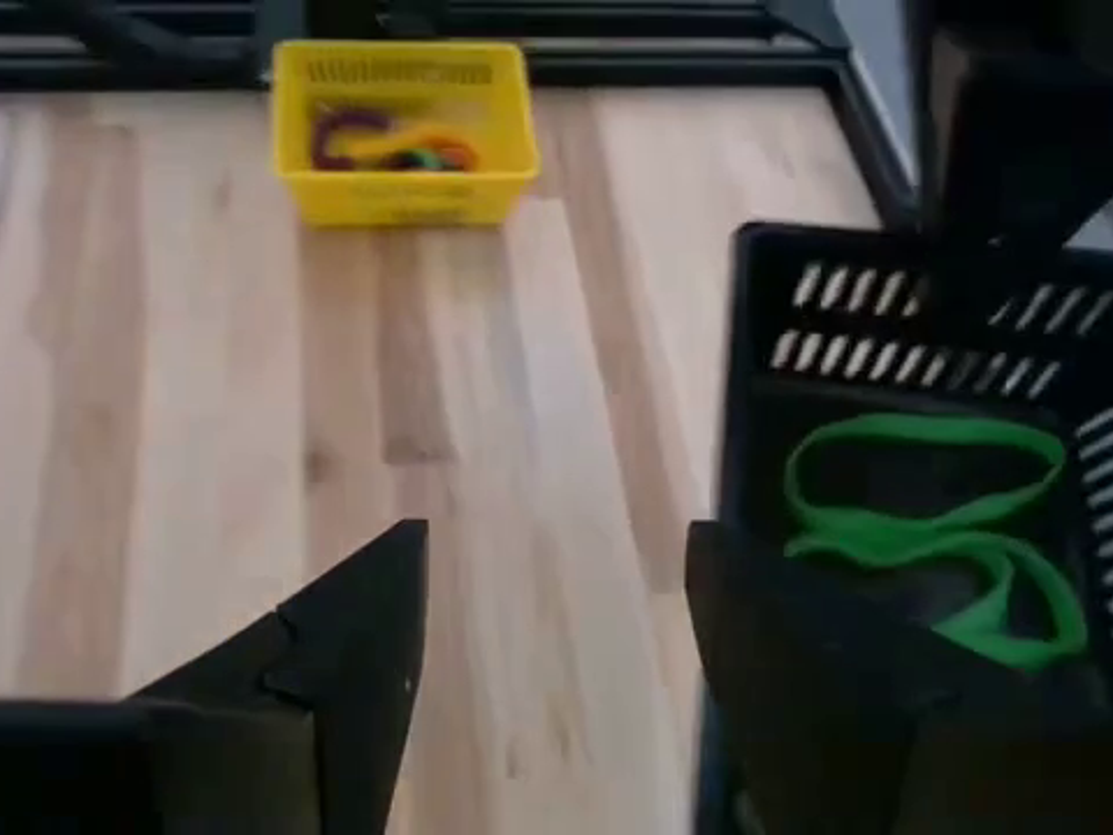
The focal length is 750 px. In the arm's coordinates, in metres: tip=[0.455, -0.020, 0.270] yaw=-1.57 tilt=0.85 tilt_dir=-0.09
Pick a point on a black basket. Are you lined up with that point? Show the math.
Black basket: pixel (1072, 344)
Where the gripper would land if lowered straight down: (448, 733)
Error right in the image ≈ 0.144 m
Error up in the image ≈ 0.072 m
Image right, in the arm's axes = (cos(yaw), sin(yaw)) = (cos(-1.57), sin(-1.57)) = (0.001, -1.000)
Image up, in the arm's axes = (-sin(yaw), cos(yaw)) = (1.000, 0.001)
Move = error right * image right + error up * image up = 0.144 * (0.001, -1.000) + 0.072 * (1.000, 0.001) = (0.072, -0.144) m
Target = tip + move = (0.455, -0.020) + (0.072, -0.144) = (0.527, -0.164) m
Distance to move = sqrt(0.072^2 + (-0.144)^2) = 0.161 m
Lined up (within 0.02 m)? 0.161 >= 0.02, so no
